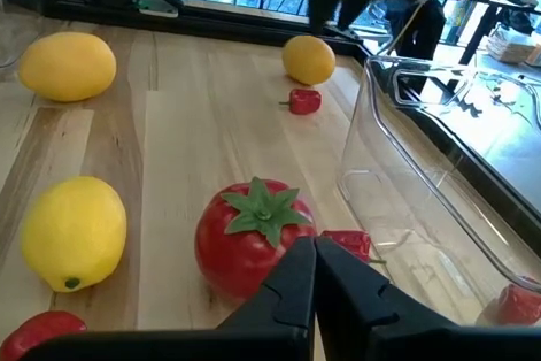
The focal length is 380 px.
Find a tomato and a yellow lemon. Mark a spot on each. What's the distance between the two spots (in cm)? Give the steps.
Tomato: pixel (257, 216), depth ≈ 19.3 cm
Yellow lemon: pixel (74, 229), depth ≈ 18.6 cm
Difference in the image plane ≈ 9.2 cm
Depth difference = 19.3 − 18.6 = 0.7 cm
Total distance = √(difference in the image plane² + depth difference²) = √(9.2² + 0.7²) = 9.2 cm
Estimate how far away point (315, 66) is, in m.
0.458
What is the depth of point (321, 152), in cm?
37.1
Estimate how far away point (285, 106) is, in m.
0.431
